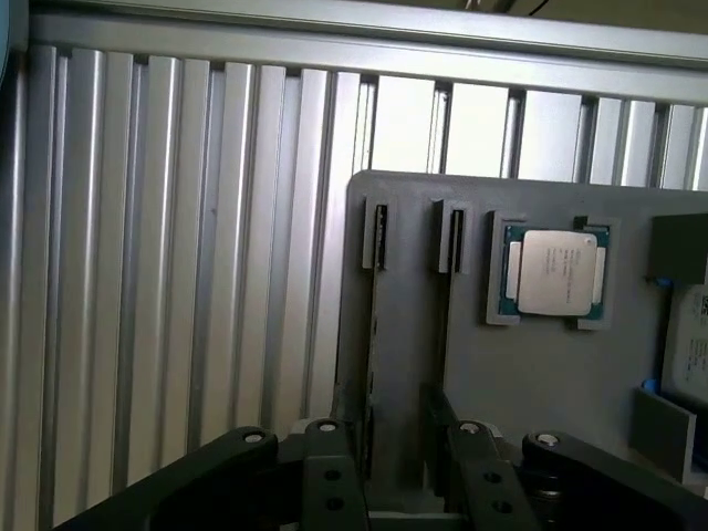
The true width of the processor chip at <559, 259> is 38 millimeters.
